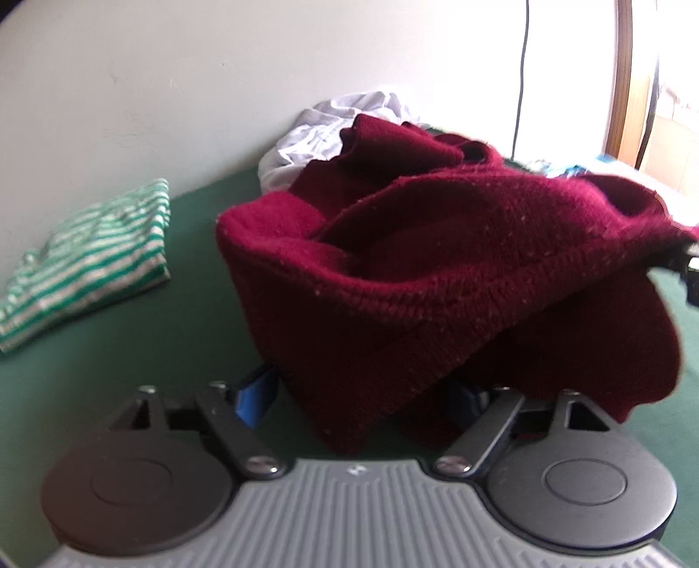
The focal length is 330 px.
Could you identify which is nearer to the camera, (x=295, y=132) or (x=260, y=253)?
(x=260, y=253)

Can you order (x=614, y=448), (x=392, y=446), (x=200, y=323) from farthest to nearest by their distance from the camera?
(x=200, y=323) → (x=392, y=446) → (x=614, y=448)

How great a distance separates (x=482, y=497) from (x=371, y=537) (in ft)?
0.076

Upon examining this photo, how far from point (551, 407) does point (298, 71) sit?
50.9 centimetres

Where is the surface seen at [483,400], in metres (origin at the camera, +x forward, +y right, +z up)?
(0.093, 0.038, -0.034)

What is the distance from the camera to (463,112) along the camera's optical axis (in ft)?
1.863

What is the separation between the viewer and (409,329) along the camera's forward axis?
0.350 feet

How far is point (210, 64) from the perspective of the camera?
0.337 metres

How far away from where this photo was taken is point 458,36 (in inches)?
17.74

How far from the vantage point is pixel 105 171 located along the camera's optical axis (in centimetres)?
34.5

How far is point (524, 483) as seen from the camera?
51mm

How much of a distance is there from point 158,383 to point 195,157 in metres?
0.364

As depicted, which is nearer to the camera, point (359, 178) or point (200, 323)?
point (200, 323)

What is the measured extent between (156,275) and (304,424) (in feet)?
0.665

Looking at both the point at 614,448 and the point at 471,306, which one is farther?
the point at 471,306

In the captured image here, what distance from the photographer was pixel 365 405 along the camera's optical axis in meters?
0.116

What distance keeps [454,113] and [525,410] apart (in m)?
0.635

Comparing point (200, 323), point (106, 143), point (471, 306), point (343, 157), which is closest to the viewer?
point (471, 306)

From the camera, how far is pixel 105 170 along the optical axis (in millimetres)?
345

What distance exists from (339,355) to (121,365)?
0.639 ft

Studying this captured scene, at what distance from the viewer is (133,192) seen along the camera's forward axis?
0.322m

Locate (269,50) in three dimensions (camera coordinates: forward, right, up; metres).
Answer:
(0.361, -0.130, 0.349)

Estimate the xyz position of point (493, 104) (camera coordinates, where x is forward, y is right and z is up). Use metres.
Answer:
(0.581, 0.292, 0.408)
